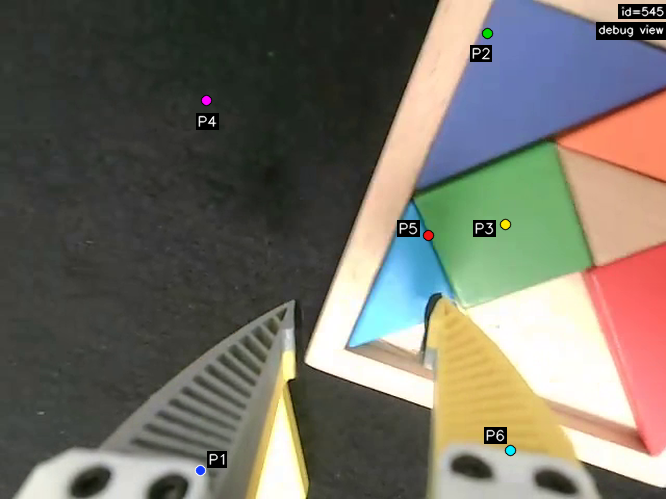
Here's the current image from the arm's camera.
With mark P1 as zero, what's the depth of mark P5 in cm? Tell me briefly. 5.6 centimetres.
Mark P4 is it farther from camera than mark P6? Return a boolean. True
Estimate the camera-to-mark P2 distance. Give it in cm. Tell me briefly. Around 10.8 centimetres.
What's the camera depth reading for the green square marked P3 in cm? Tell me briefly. 12.3 centimetres.
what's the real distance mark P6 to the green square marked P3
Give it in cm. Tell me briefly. About 6.2 centimetres, straight-line.
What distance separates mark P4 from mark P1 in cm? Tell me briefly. I'd say 9.2 centimetres.
